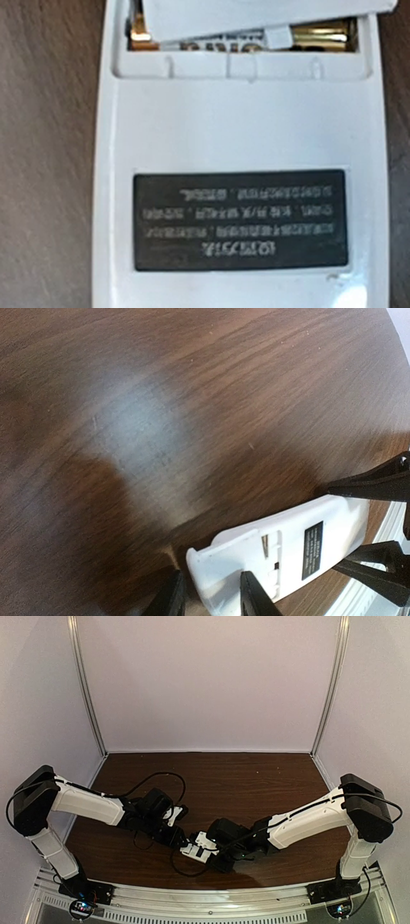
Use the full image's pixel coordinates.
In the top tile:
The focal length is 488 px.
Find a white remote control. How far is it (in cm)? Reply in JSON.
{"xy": [239, 261], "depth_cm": 8.0}
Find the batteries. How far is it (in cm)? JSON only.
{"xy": [317, 36], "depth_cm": 9.0}
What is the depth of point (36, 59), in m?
0.103
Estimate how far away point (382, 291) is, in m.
0.080
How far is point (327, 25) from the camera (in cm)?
9.1
